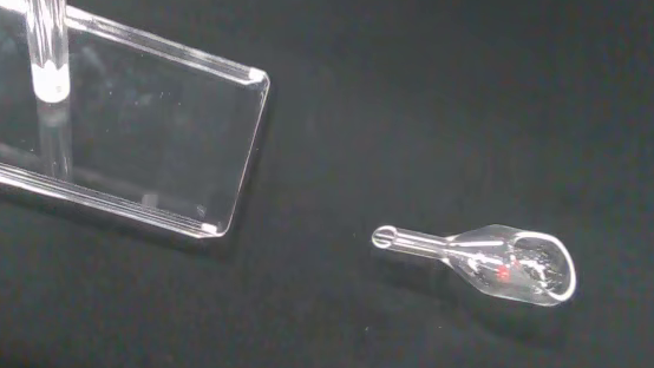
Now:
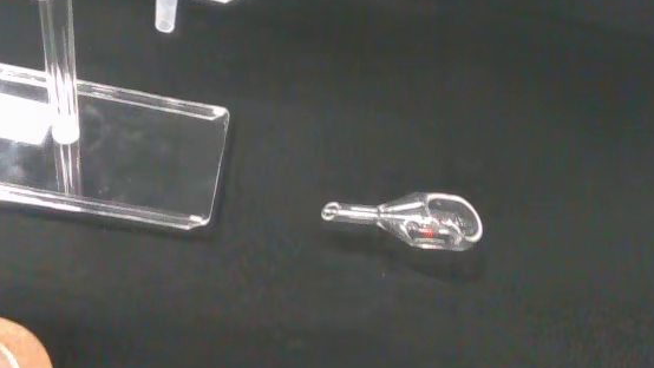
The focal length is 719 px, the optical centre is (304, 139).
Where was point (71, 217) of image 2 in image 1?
[51, 206]
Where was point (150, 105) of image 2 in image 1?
[169, 55]
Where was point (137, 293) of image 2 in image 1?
[123, 322]
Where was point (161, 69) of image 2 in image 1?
[187, 6]
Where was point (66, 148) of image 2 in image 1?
[51, 108]
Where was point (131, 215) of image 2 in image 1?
[127, 210]
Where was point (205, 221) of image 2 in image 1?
[223, 231]
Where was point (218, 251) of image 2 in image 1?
[235, 273]
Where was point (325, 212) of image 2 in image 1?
[376, 237]
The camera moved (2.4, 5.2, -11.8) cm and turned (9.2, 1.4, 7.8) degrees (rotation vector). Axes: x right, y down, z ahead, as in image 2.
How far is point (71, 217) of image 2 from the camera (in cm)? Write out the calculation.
Same point in image 1: (51, 206)
Lens distortion: small
Corrected for the turn = (51, 206) rotated by (-9.2, -1.4, -7.8) degrees = (42, 363)
Shift in y = 363 - 217 = 146 px
Pixels from centre = 363 - 139 = 224 px
Depth = (focal length * move down - pixels from centre * move ahead) / shift = (719 * 5.2 - 224 * (-11.8)) / 146 = (3738.8 - (-2643.2)) / 146 = 6382 / 146 = 43.7 cm
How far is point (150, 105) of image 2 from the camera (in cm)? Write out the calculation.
Same point in image 1: (169, 55)
Lens distortion: small
Corrected for the turn = (169, 55) rotated by (-9.2, -1.4, -7.8) degrees = (149, 191)
Shift in y = 191 - 105 = 86 px
Pixels from centre = 191 - 139 = 52 px
Depth = (focal length * move down - pixels from centre * move ahead) / shift = (719 * 5.2 - 52 * (-11.8)) / 86 = (3738.8 - (-613.6)) / 86 = 4352.4 / 86 = 50.6 cm
